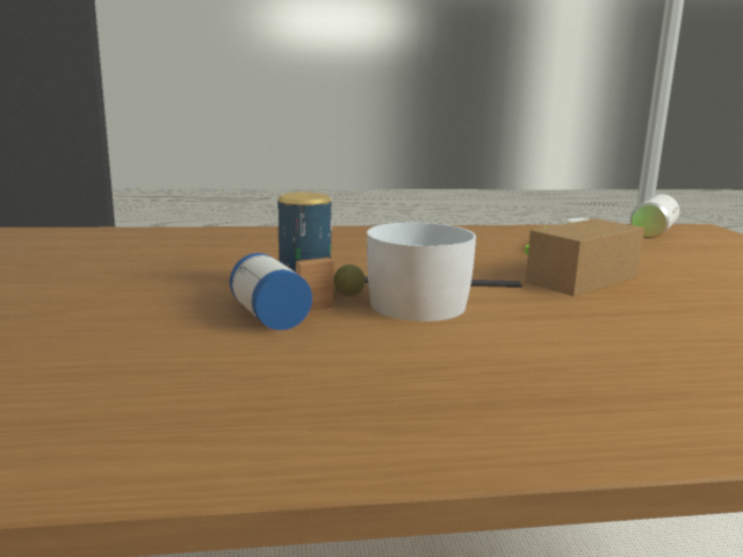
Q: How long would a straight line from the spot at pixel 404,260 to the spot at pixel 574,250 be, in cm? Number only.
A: 24.7
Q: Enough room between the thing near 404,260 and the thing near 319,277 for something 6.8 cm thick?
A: no
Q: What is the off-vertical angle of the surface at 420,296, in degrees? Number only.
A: 6
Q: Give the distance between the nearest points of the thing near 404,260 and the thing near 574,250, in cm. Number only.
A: 12.5
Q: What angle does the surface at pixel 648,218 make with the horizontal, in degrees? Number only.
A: 90
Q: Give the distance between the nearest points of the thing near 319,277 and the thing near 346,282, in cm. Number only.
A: 2.3
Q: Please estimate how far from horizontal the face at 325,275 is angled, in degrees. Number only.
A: 90
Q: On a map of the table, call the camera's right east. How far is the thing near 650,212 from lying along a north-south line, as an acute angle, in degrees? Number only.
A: 32
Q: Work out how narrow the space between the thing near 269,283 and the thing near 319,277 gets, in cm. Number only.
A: 0.6
